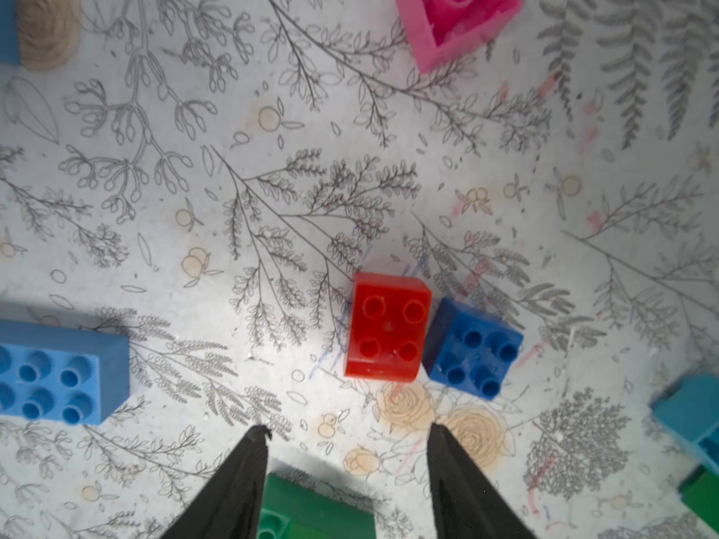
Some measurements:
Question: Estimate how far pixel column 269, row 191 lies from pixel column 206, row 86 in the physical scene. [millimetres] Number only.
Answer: 45

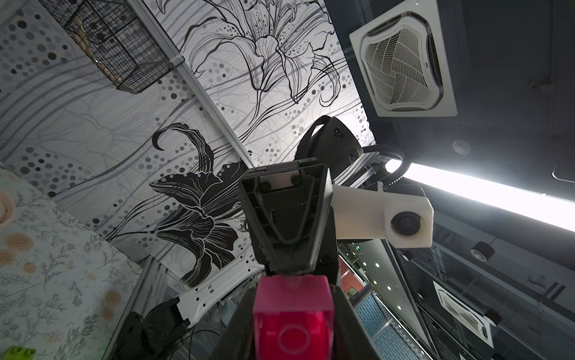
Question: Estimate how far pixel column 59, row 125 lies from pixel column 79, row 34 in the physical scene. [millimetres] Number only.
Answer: 218

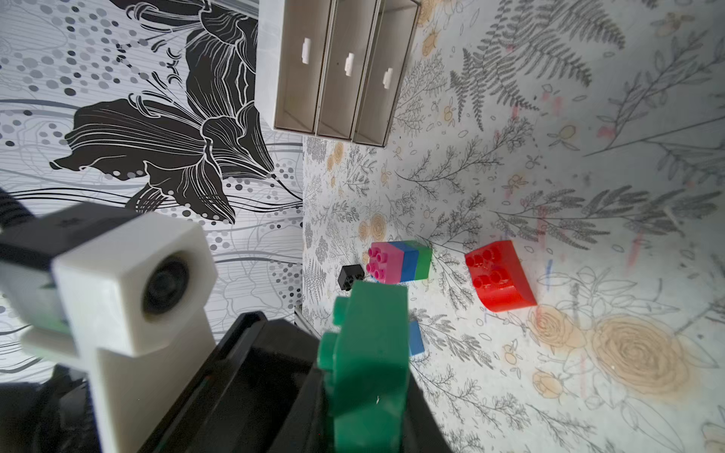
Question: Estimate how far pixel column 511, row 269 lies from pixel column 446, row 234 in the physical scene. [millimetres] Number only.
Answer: 77

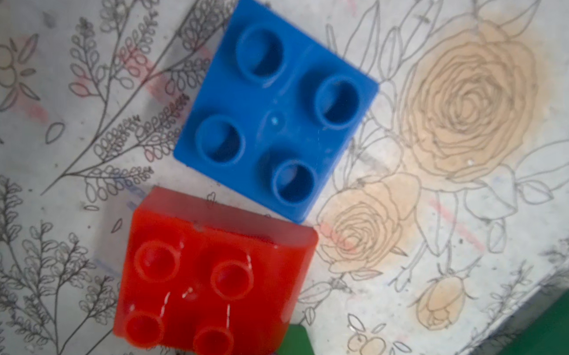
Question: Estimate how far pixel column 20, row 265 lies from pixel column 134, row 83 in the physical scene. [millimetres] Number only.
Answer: 59

